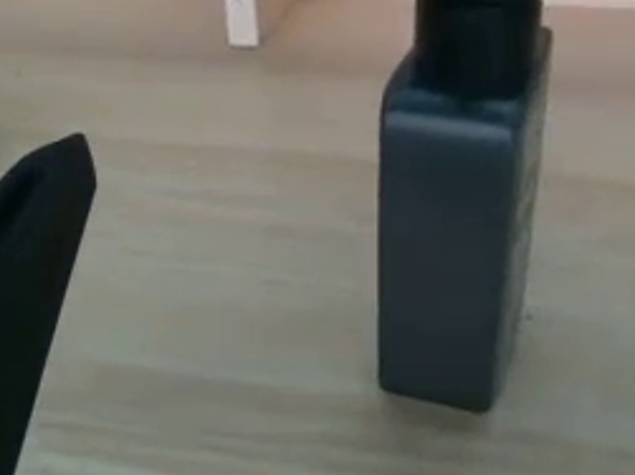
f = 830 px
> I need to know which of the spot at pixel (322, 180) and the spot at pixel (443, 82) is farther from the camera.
The spot at pixel (322, 180).
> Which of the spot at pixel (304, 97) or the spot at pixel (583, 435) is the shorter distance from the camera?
The spot at pixel (583, 435).
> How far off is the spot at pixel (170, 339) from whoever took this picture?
27.5cm.
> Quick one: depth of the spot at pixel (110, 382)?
26.2cm.
